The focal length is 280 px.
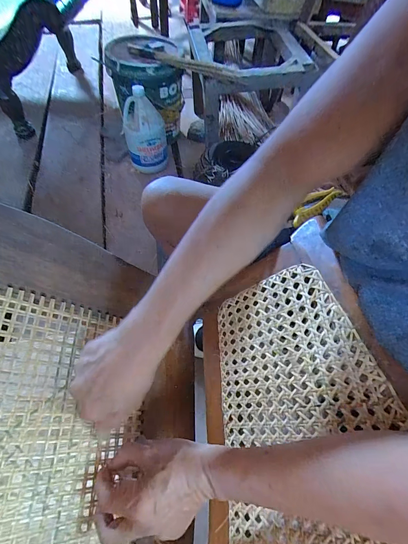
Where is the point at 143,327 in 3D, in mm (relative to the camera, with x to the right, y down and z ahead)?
(-61, 55, 281)

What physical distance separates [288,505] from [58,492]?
0.231 m

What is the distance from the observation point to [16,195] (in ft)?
3.617

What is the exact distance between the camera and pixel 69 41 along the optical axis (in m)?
1.577

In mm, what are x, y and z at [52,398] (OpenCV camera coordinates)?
(-171, 142, 319)

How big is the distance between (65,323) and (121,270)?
0.127 meters

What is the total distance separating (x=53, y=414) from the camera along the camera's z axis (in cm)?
31.4

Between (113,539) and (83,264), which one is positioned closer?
(113,539)

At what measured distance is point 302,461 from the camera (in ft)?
0.841

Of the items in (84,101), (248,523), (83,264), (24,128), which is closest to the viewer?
(248,523)

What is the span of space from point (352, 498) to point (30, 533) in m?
0.292

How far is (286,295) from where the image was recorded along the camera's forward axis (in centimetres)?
39.5

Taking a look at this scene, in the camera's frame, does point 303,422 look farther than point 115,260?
No

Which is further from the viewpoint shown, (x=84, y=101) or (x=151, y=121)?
(x=84, y=101)

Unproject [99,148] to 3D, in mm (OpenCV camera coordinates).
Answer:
(-466, -556, 1263)

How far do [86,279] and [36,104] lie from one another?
5.302 ft

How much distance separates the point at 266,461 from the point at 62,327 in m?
0.277

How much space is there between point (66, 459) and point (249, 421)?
0.219m

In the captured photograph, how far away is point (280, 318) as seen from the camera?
1.274ft

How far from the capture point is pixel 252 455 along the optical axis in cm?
28.3

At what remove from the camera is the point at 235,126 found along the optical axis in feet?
3.982

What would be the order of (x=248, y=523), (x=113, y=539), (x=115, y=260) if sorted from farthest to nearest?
(x=115, y=260) > (x=248, y=523) > (x=113, y=539)

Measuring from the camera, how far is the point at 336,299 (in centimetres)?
34.6
